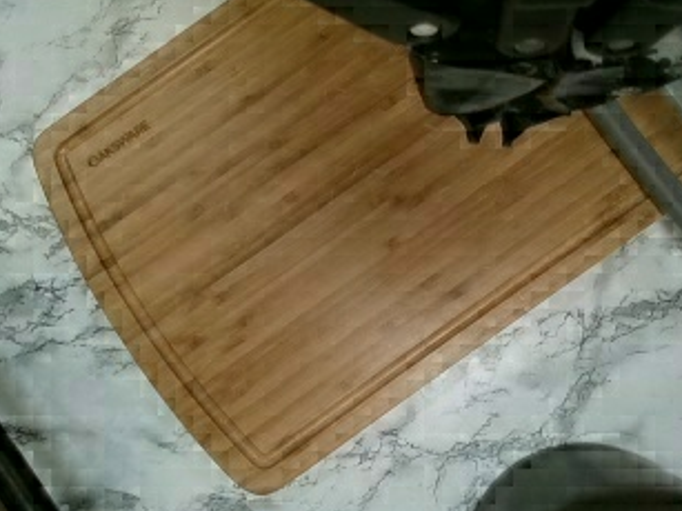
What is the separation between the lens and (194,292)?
0.47m

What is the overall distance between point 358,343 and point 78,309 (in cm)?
19.6

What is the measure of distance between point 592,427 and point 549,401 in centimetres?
3.2

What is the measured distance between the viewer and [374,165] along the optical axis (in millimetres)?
460

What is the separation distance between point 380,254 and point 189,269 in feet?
0.43

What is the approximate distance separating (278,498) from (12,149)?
0.31 m

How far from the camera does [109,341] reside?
47.9 centimetres

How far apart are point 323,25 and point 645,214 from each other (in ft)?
0.82

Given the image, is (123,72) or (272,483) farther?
(123,72)

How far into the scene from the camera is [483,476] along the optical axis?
1.477 ft

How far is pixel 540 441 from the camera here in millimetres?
448

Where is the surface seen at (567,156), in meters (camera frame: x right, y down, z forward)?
(0.149, -0.065, 0.446)

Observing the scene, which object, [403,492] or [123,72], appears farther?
[123,72]

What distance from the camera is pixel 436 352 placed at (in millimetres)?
446

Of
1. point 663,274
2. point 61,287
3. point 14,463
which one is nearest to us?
point 14,463

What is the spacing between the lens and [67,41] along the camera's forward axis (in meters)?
0.51

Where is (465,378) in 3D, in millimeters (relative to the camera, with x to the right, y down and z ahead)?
(84, 83, 458)

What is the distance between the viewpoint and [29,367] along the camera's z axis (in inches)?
19.12

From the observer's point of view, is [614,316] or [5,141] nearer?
[614,316]

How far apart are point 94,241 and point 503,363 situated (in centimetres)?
29.1

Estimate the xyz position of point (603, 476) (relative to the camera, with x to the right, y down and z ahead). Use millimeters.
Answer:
(146, 123, 378)

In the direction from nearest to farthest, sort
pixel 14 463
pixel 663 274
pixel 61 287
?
1. pixel 14 463
2. pixel 663 274
3. pixel 61 287

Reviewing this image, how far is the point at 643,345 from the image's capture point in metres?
0.45
